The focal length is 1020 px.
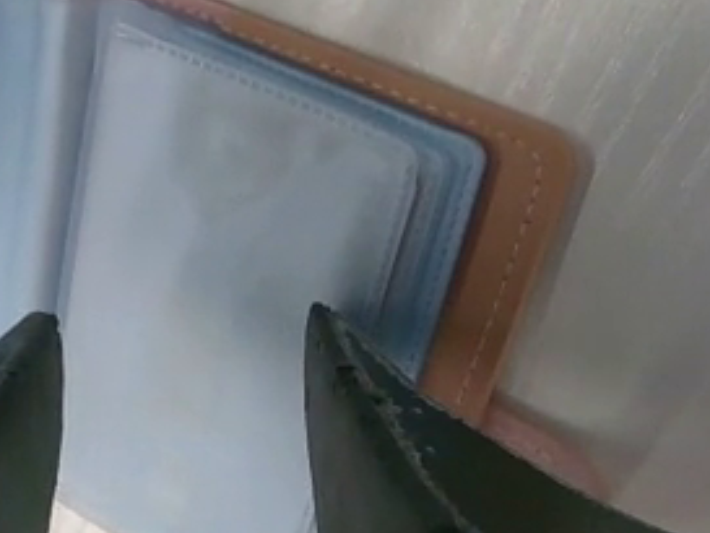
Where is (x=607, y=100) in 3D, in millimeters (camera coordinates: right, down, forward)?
(31, -21, 131)

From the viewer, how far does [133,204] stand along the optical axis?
167 millimetres

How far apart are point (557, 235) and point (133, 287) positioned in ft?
0.237

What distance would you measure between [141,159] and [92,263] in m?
0.024

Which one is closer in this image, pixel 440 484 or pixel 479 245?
pixel 440 484

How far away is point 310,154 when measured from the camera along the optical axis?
0.485 ft

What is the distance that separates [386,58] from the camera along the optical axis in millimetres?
145

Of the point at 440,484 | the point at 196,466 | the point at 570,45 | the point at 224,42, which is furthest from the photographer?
the point at 196,466

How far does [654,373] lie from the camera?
13.8 cm

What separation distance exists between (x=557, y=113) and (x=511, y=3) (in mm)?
15

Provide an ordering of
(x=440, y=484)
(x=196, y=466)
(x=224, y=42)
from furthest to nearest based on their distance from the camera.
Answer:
(x=196, y=466) → (x=224, y=42) → (x=440, y=484)

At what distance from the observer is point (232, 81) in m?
0.151

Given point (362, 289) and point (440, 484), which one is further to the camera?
point (362, 289)

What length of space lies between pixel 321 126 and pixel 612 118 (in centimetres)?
3.9

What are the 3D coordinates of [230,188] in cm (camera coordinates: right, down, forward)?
(-1.9, -1.2, 15.6)

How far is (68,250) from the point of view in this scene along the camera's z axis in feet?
0.587

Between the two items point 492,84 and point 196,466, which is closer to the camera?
point 492,84

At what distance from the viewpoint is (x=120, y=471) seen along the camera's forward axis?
185 mm

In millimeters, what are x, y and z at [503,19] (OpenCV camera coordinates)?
(19, -32, 135)

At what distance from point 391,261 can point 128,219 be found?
49 mm

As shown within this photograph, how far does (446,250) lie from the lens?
0.143 metres

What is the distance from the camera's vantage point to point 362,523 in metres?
0.100

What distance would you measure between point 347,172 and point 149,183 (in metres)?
0.037
